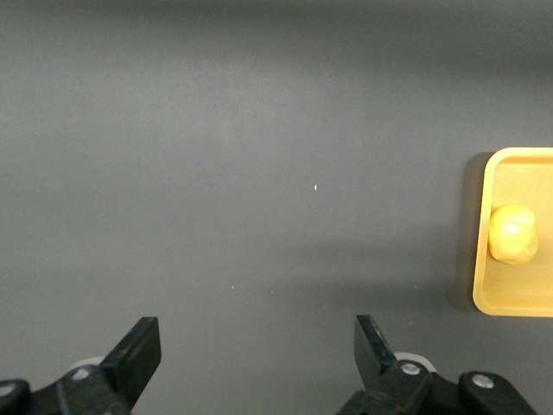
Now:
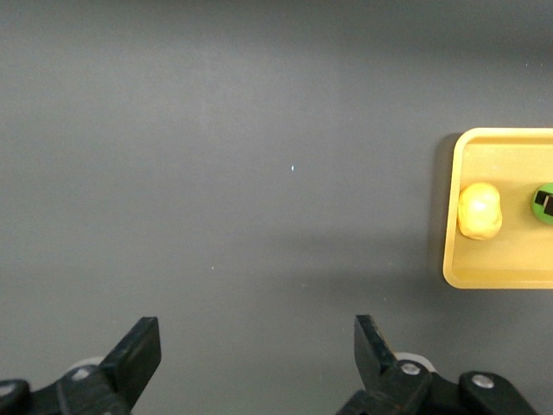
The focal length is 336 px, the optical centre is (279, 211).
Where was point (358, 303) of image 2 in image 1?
[381, 326]
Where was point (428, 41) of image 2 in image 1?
[457, 59]
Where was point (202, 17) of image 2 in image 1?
[227, 37]
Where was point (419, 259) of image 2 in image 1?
[446, 283]
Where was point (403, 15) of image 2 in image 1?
[431, 32]
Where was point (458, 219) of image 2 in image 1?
[489, 241]
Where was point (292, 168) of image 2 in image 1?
[315, 187]
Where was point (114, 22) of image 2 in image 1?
[141, 43]
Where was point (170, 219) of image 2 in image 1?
[191, 236]
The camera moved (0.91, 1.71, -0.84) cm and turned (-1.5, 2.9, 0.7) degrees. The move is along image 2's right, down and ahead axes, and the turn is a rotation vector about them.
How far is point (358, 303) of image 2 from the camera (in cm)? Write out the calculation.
In image 1: (381, 326)
Lens distortion: small
Corrected for the turn = (381, 326) rotated by (1.5, -2.9, -0.7) degrees = (363, 314)
Parallax in y = 314 - 303 = 11 px
Pixels from centre = 314 - 211 = 103 px
Depth = (focal length × move down - pixels from centre × move ahead) / parallax = (336 × 1.71 - 103 × (-0.84)) / 11 = (574.56 - (-86.52)) / 11 = 661.08 / 11 = 60.1 cm
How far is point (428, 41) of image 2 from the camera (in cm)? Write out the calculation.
In image 1: (457, 59)
Lens distortion: small
Corrected for the turn = (457, 59) rotated by (1.5, -2.9, -0.7) degrees = (436, 50)
Parallax in y = 50 - 41 = 9 px, too small to triangulate
Estimated depth ≈ 52.0 cm
